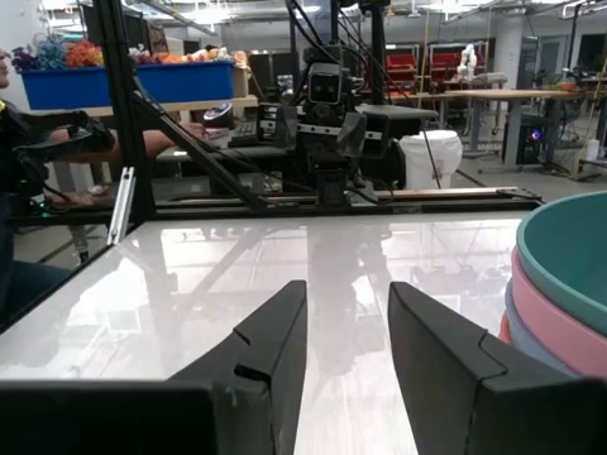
Lining my fingers up with the pink bowl at x=582, y=348 takes a sideways move of four inches to the right.
